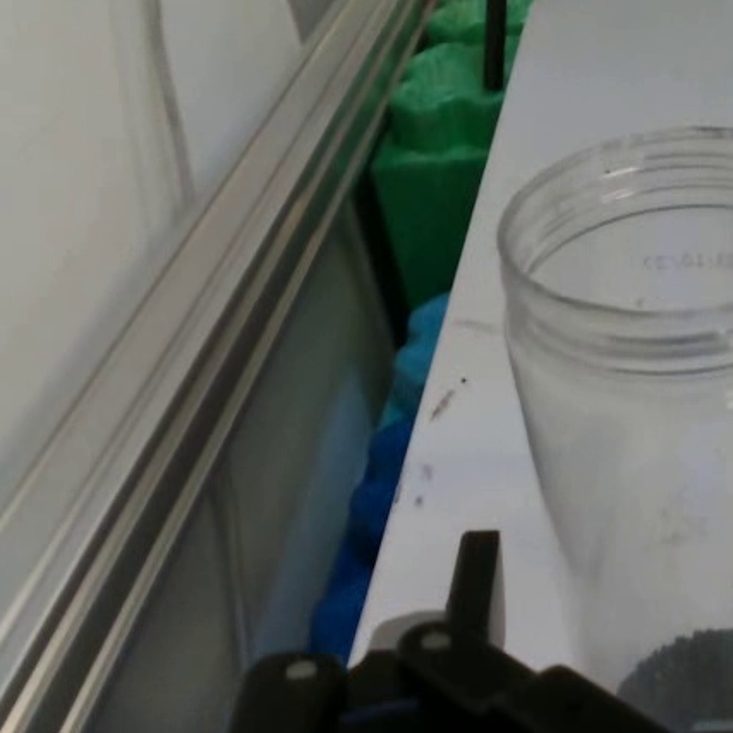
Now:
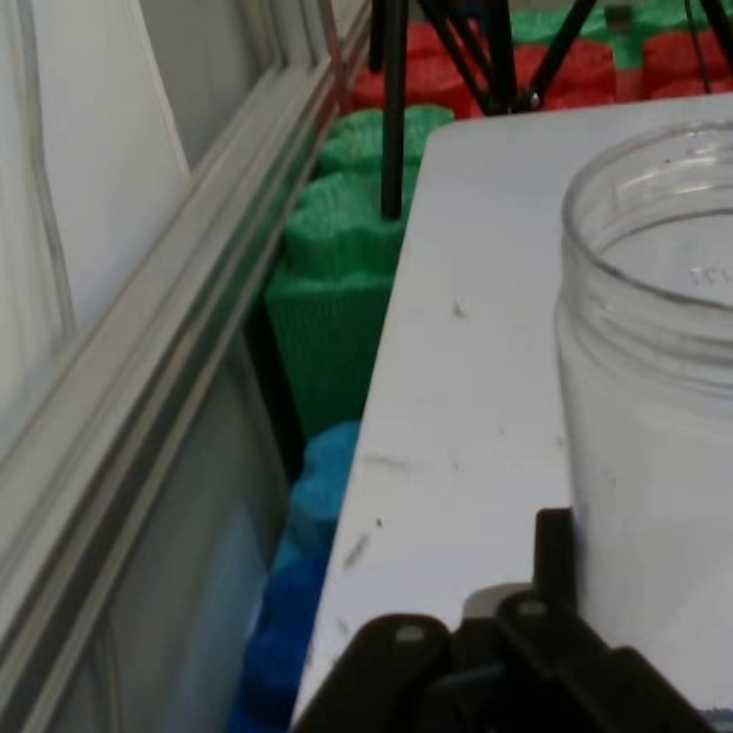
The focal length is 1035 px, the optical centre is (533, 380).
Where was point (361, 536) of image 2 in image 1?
[447, 391]
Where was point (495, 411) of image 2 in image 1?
hidden
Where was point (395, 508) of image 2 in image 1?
[478, 374]
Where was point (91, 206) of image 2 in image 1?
[208, 79]
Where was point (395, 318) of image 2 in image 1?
[488, 192]
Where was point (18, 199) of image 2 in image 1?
[139, 73]
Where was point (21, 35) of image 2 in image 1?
out of view
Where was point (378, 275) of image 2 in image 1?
[478, 148]
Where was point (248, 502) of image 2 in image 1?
[357, 365]
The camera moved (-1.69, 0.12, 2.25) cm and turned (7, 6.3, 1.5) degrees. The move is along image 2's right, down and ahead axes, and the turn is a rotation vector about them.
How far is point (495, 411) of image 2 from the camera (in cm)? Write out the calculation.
In image 1: hidden, so can't triangulate
Depth ≈ 46.9 cm
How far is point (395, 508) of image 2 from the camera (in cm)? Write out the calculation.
In image 1: (478, 374)
Lens distortion: small
Corrected for the turn = (478, 374) rotated by (-7, -6.3, -1.5) degrees = (363, 505)
Parallax in x = 363 − 395 = -32 px
Pixels from centre = 363 − 533 = -170 px
Depth = (focal length × move right − pixels from centre × move ahead) / parallax = (1035 × (-1.69) − (-170) × 2.25) / (-32) = (-1749.15 − (-382.5)) / (-32) = -1366.65 / (-32) = 42.7 cm
